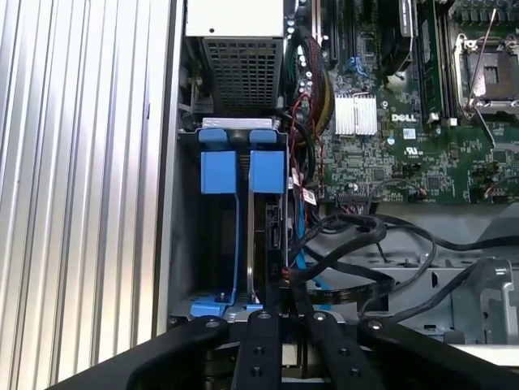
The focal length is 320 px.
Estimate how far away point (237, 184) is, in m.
0.201
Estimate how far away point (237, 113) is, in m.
0.312
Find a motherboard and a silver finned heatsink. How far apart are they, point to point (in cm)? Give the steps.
Motherboard: at (415, 133), depth ≈ 34.5 cm
Silver finned heatsink: at (355, 110), depth ≈ 34.2 cm
Gap in the image plane ≈ 7.0 cm
Depth gap = 34.5 − 34.2 = 0.3 cm
Straight-line distance = √(gap in the image plane² + depth gap²) = √(7.0² + 0.3²) = 7.0 cm
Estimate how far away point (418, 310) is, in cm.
23.0
